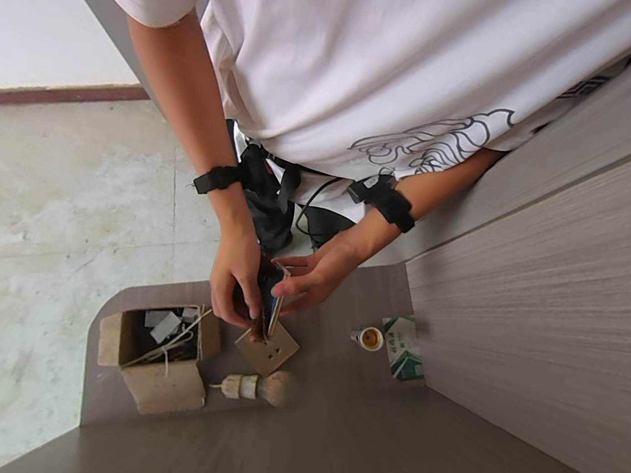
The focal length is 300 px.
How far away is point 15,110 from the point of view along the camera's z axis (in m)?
1.628

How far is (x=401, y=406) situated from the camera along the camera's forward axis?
57.7cm

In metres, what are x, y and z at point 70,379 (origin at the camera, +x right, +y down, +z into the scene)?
(-1.075, 0.628, 1.327)

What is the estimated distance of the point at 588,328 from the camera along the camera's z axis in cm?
24.7

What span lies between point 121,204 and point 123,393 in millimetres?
1224

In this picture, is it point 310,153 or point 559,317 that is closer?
point 559,317

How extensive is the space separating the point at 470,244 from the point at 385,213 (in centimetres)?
12.1

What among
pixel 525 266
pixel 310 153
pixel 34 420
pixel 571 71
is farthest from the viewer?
pixel 34 420

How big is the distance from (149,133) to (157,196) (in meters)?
0.374

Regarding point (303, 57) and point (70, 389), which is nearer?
point (303, 57)

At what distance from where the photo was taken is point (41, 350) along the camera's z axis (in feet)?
4.469

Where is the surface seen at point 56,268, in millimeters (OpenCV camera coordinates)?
(-1238, 153, 1446)

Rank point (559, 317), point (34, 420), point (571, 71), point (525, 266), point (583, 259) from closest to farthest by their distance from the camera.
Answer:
1. point (571, 71)
2. point (583, 259)
3. point (559, 317)
4. point (525, 266)
5. point (34, 420)

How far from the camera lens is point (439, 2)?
196 mm

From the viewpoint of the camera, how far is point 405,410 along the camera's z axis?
0.571 m

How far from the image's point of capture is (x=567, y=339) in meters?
0.268

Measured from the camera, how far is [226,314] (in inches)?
15.70

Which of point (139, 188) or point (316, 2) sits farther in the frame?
point (139, 188)

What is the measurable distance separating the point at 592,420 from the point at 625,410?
0.031 m

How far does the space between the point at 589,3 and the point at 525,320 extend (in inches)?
10.76

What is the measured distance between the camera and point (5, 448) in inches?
49.06

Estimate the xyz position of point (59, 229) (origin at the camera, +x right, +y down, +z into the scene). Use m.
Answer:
(-1.255, -0.035, 1.483)

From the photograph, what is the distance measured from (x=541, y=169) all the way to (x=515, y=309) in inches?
5.91
